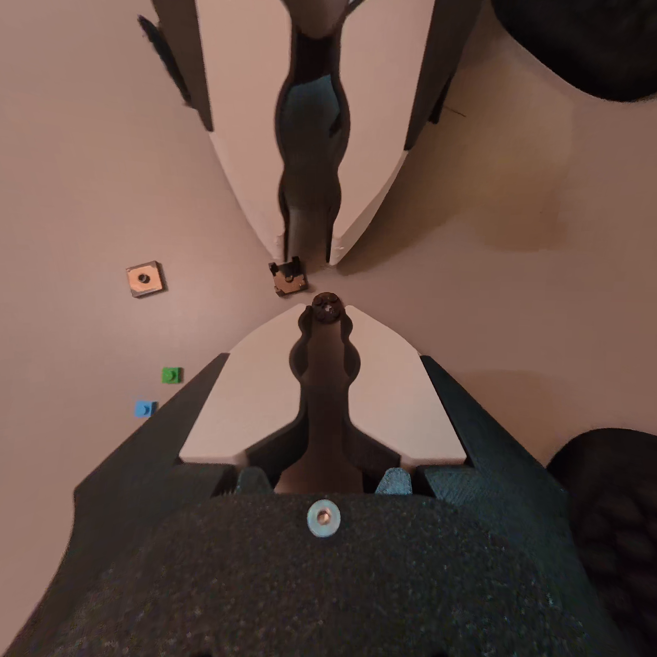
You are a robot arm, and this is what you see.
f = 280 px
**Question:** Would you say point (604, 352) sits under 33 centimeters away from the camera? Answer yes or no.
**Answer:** Yes

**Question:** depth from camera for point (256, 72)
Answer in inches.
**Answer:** I'd estimate 3.4 inches.

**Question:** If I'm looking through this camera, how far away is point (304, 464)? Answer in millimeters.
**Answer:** Estimated at 141 millimeters.

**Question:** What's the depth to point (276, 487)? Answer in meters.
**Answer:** It's about 0.140 meters away.

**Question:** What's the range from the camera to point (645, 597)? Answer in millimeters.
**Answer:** Approximately 117 millimeters.

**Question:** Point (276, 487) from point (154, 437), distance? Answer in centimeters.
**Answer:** Around 9.3 centimeters.

